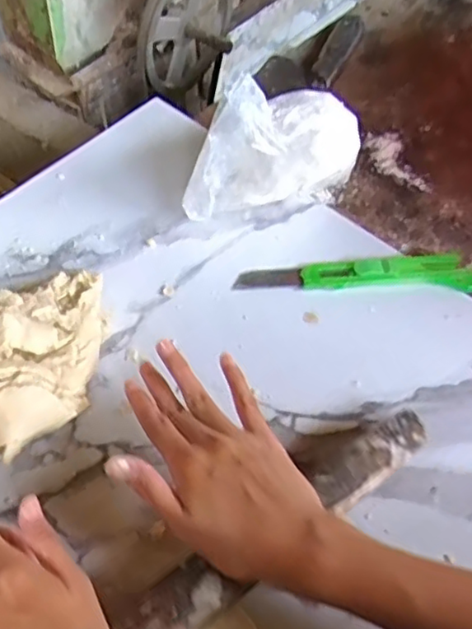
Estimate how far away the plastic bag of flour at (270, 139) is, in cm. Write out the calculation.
Edge pixels: (201, 147), (360, 147)
Real span: about 13.0 cm
Span in pixels = 360 - 201 = 159 px
Focal length: about 650 px
Depth = focal length * real span / span in pixels = 650 * 13.0 / 159 = 53.1 cm
